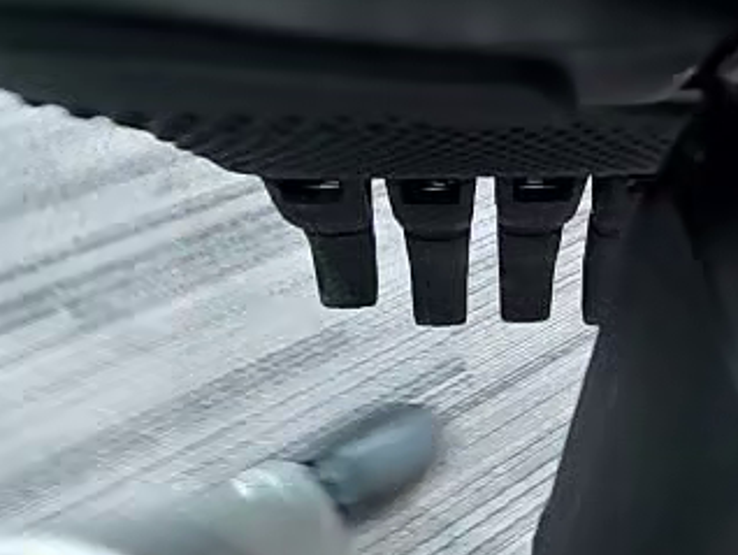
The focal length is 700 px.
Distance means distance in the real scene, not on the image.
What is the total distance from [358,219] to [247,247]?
48.4cm

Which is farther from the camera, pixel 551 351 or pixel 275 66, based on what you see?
pixel 551 351

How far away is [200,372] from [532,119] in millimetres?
557

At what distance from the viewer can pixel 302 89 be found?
0.236ft

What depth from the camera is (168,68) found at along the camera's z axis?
0.227 ft

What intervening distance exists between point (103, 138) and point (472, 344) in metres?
0.352

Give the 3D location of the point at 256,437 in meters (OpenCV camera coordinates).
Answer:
(-0.086, 0.127, 0.595)

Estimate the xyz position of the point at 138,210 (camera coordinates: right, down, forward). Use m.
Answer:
(-0.184, -0.056, 0.621)

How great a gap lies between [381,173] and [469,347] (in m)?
0.534

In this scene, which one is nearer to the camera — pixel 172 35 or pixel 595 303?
pixel 172 35

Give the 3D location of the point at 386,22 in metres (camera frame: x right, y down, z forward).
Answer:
(0.002, -0.021, 0.058)

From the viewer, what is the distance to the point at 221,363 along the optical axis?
604mm

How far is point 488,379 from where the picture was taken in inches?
24.16

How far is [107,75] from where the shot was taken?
7.1 centimetres

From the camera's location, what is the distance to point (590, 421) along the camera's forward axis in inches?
3.11

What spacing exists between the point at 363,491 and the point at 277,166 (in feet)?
1.728

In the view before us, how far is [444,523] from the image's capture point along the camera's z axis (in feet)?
1.939

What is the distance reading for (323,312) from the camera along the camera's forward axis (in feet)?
2.016

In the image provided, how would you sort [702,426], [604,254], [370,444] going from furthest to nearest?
[370,444] > [604,254] > [702,426]

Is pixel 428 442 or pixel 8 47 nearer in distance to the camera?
pixel 8 47

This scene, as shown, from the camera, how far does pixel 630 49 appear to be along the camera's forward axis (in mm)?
57

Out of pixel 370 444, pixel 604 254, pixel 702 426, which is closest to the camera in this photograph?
pixel 702 426
